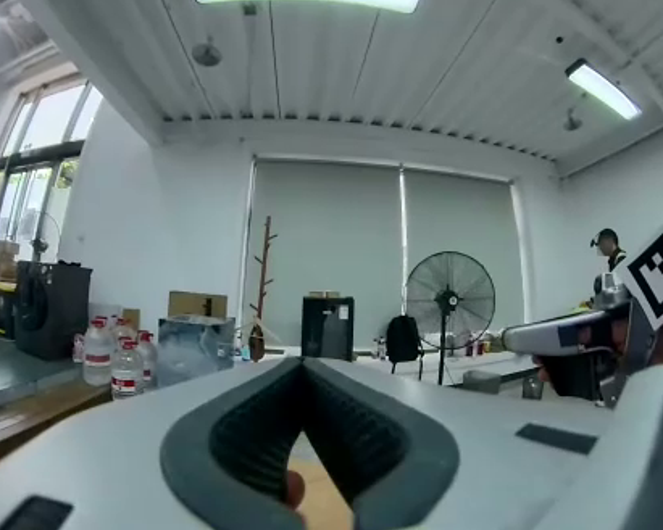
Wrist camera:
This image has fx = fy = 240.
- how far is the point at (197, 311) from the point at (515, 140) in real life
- approx. 434cm
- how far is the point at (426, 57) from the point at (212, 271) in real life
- approx. 282cm
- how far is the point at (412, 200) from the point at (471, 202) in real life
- approx. 89cm
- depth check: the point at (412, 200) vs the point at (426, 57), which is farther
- the point at (412, 200)
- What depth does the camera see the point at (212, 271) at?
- approx. 230cm
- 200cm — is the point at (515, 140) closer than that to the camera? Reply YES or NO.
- NO
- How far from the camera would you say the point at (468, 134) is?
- approx. 269cm
